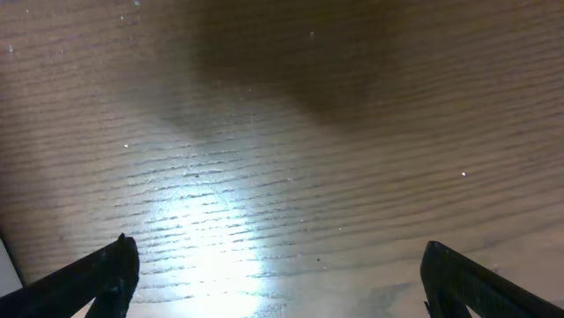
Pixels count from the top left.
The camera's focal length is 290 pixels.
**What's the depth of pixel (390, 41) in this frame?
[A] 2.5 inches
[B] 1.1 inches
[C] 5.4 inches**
[C]

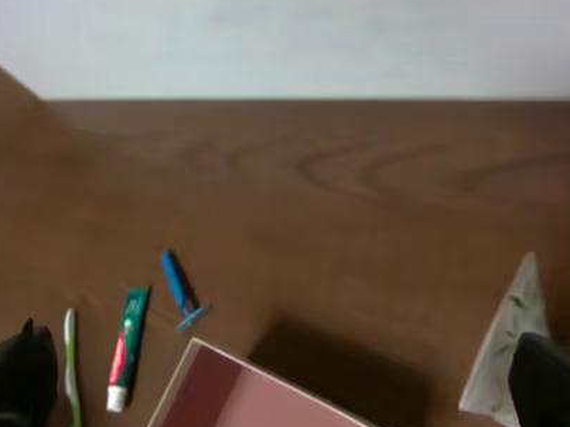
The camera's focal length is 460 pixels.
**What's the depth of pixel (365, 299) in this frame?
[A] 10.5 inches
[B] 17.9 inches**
[B]

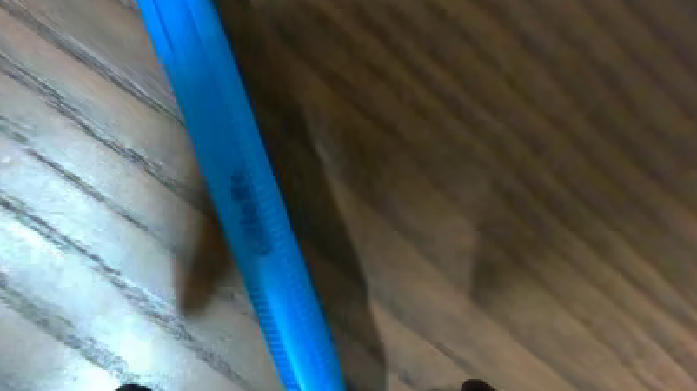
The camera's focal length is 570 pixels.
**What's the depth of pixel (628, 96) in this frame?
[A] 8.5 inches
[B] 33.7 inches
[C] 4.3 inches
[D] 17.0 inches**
[C]

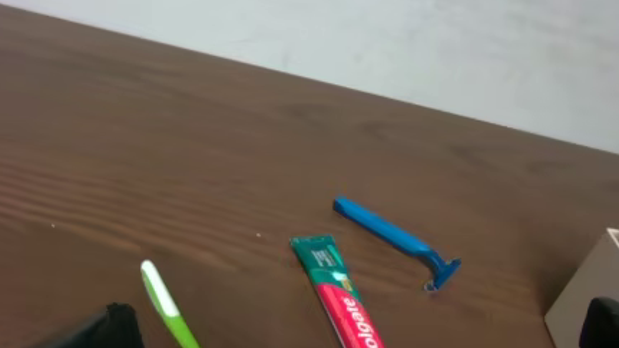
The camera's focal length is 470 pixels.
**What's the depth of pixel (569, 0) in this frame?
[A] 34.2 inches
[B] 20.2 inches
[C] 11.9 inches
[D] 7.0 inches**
[B]

